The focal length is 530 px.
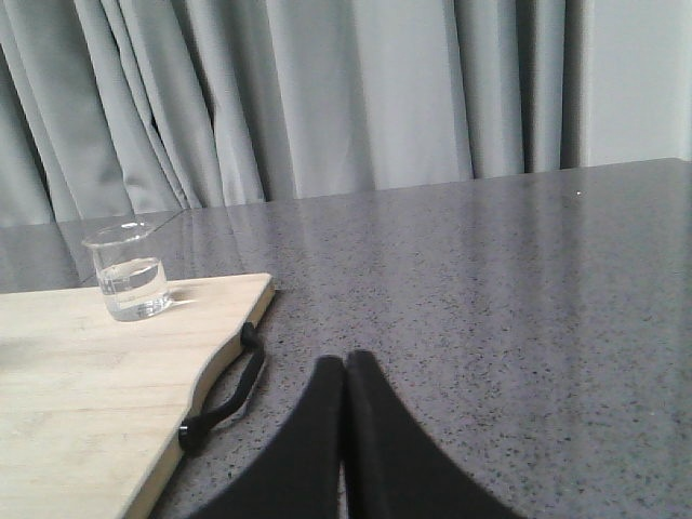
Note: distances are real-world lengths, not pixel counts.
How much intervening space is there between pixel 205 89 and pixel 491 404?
62.0cm

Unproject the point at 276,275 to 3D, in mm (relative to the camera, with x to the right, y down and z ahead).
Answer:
(-66, 24, 474)

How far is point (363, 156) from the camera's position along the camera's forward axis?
0.74m

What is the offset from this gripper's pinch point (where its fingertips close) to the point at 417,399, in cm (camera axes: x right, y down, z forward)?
(3.4, 4.7, 15.8)

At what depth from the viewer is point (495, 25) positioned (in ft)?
2.15

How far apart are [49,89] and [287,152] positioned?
0.33 m

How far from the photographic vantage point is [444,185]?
0.71m

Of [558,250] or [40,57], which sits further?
[40,57]

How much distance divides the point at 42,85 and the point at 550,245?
67.5 centimetres

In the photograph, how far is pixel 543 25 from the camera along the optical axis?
65.8 centimetres

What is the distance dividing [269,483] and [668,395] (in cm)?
25.2

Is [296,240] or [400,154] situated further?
[400,154]

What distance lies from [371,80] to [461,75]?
0.12 m

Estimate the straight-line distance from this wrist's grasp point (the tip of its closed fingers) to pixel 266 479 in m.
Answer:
0.05

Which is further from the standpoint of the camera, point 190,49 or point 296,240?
point 190,49

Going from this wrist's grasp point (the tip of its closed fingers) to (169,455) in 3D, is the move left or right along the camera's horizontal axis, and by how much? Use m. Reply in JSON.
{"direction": "left", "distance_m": 0.082}

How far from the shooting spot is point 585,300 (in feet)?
1.17

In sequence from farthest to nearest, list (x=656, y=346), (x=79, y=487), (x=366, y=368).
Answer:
(x=656, y=346)
(x=79, y=487)
(x=366, y=368)

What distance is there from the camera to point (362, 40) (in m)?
0.69

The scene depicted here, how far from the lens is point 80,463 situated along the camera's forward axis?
23.5 centimetres

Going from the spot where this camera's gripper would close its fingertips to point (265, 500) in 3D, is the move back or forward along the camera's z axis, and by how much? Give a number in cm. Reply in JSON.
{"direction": "back", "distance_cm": 5.3}

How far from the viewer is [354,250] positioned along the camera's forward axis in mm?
513

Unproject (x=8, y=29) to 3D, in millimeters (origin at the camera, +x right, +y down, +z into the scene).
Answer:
(-446, -284, 694)

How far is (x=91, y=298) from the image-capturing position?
0.43 meters

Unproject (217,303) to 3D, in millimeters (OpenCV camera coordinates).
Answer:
(-96, 40, 386)

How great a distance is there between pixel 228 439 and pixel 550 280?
0.834 feet

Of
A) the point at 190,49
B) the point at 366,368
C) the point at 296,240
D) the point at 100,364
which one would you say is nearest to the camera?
the point at 366,368
